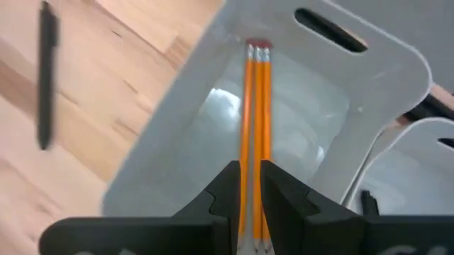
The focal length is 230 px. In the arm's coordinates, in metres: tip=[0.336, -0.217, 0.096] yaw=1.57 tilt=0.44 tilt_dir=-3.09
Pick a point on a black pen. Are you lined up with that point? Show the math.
Black pen: at (47, 18)
Going straight down, the gripper lands at: (242, 158)
Gap right in the picture ≈ -0.190 m
Gap up in the picture ≈ 0.136 m
Picture right, in the arm's axes = (cos(yaw), sin(yaw)) = (cos(1.57), sin(1.57)) = (0.001, 1.000)
Picture up, in the arm's axes = (-sin(yaw), cos(yaw)) = (-1.000, 0.001)
Move = gap right × picture right + gap up × picture up = -0.190 × (0.001, 1.000) + 0.136 × (-1.000, 0.001) = (-0.136, -0.190) m
New position = tip + move = (0.336, -0.217) + (-0.136, -0.190) = (0.200, -0.407) m
Distance to move = √((-0.136)² + (-0.190)²) = 0.234 m
Lined up (within 0.02 m)? 0.234 ≥ 0.02, so no
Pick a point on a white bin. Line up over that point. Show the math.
White bin: at (407, 173)
Going straight down, the gripper lands at: (242, 158)
Gap right in the picture ≈ 0.151 m
Gap up in the picture ≈ -0.014 m
Picture right, in the arm's axes = (cos(yaw), sin(yaw)) = (cos(1.57), sin(1.57)) = (0.001, 1.000)
Picture up, in the arm's axes = (-sin(yaw), cos(yaw)) = (-1.000, 0.001)
Move = gap right × picture right + gap up × picture up = 0.151 × (0.001, 1.000) + (-0.014) × (-1.000, 0.001) = (0.014, 0.151) m
New position = tip + move = (0.336, -0.217) + (0.014, 0.151) = (0.350, -0.066) m
Distance to move = √(0.014² + 0.151²) = 0.152 m
Lined up before the move (within 0.02 m)? 0.152 ≥ 0.02, so no
